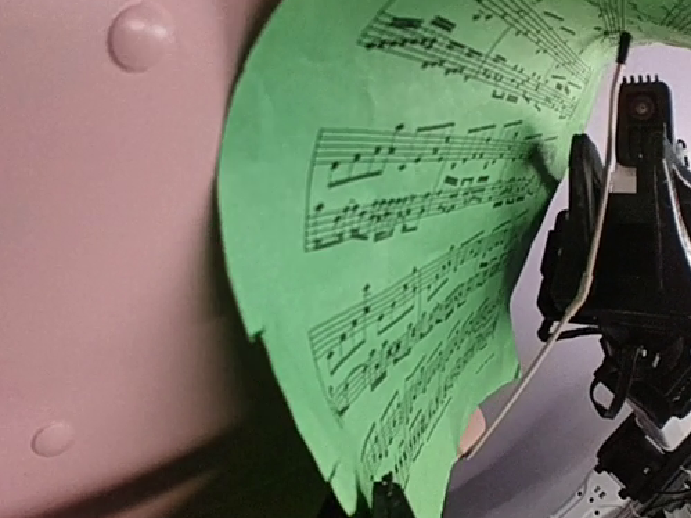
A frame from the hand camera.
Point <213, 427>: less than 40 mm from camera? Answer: no
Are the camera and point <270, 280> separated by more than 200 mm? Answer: no
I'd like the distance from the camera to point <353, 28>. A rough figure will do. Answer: 66 mm
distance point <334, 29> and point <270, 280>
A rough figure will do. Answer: 41 mm
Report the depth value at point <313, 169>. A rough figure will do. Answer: 78 mm
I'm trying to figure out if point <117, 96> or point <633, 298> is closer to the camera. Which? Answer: point <117, 96>
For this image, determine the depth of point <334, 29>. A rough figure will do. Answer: 64 mm
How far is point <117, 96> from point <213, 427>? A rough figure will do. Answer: 68 mm
